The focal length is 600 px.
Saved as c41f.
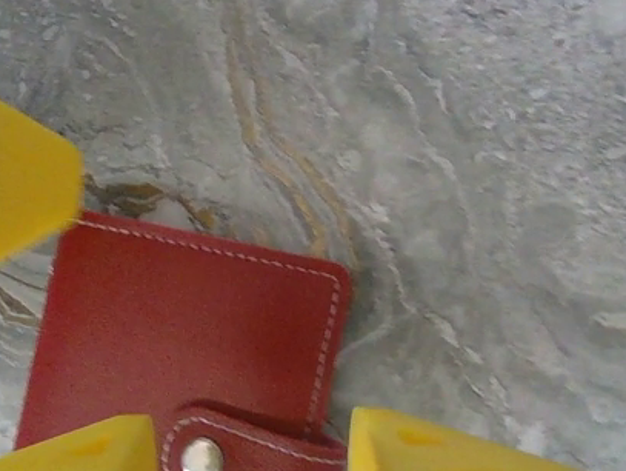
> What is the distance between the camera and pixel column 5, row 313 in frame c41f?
About 16.8 cm from the camera.
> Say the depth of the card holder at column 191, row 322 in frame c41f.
I'd say 14.7 cm.
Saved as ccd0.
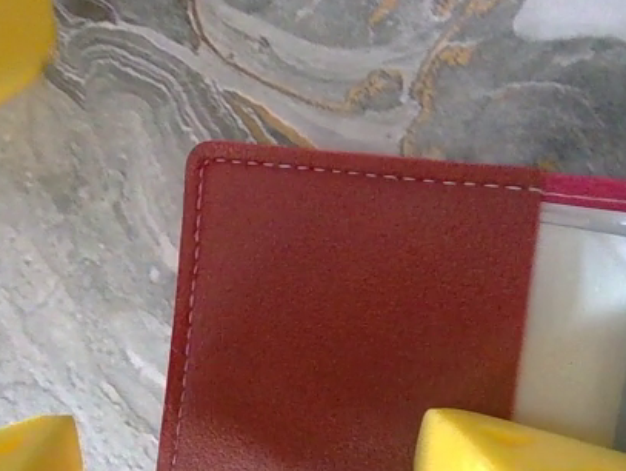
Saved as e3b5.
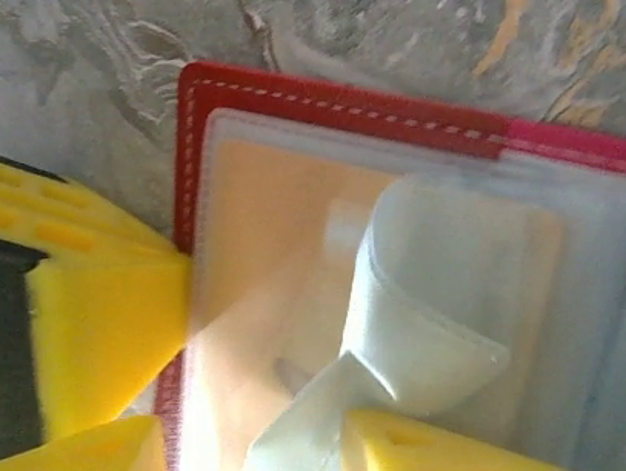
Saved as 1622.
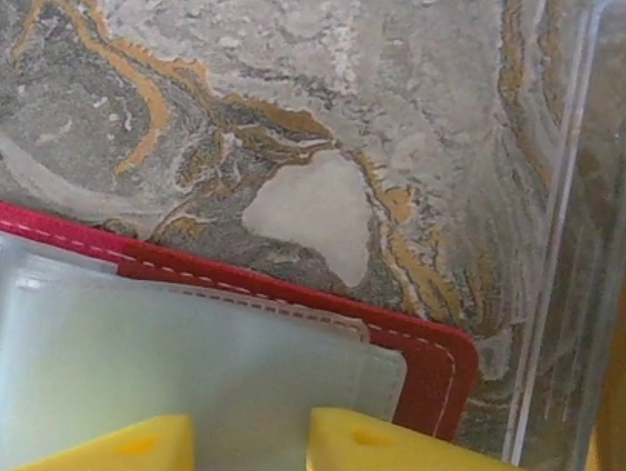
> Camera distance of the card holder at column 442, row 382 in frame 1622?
I'd say 10.0 cm.
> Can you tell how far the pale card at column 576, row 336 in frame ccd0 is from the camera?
Close to 8.9 cm.
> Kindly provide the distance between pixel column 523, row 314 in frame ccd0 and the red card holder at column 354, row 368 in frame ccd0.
Just about 2.8 cm.
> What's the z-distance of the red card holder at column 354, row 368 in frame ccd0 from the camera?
I'd estimate 10.1 cm.
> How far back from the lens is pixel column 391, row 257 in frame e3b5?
Maybe 8.4 cm.
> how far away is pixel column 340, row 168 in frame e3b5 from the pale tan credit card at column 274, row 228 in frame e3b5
1.6 cm or so.
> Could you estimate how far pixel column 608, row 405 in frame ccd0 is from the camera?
Maybe 8.9 cm.
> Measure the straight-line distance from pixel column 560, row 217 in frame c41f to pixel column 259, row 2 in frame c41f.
~9.6 cm
